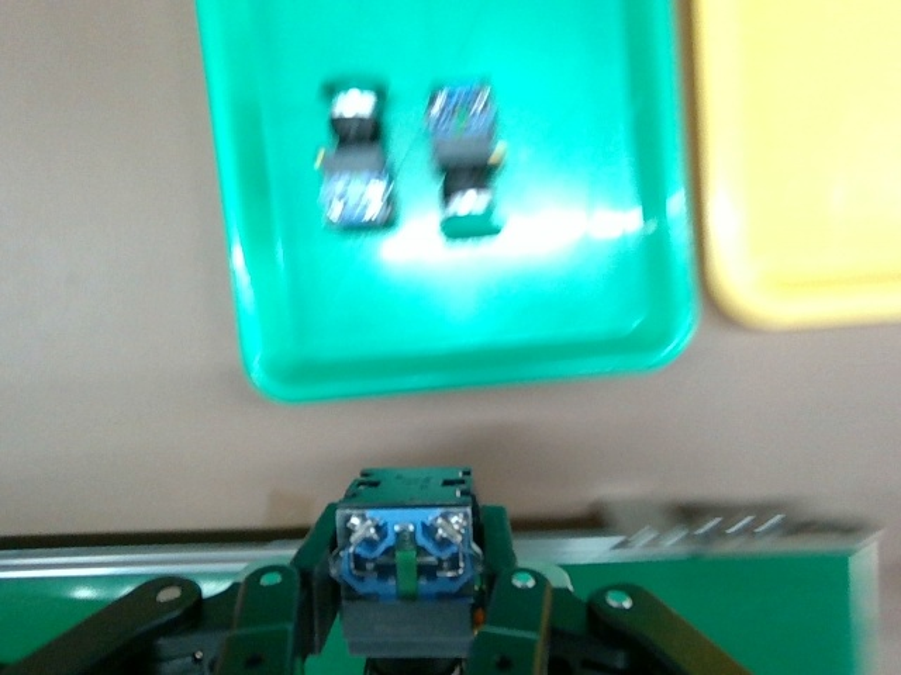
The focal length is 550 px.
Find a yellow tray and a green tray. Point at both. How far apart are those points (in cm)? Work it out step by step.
Yellow tray: at (798, 76), depth ~ 29.7 cm
Green tray: at (583, 288), depth ~ 31.5 cm
Difference across the image ~ 16.3 cm
Depth difference = 31.5 - 29.7 = 1.8 cm
Total distance = sqrt(difference across the image**2 + depth difference**2) = sqrt(16.3**2 + 1.8**2) = 16.4 cm
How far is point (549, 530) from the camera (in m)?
0.328
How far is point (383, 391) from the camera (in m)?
0.308
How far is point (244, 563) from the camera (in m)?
0.278
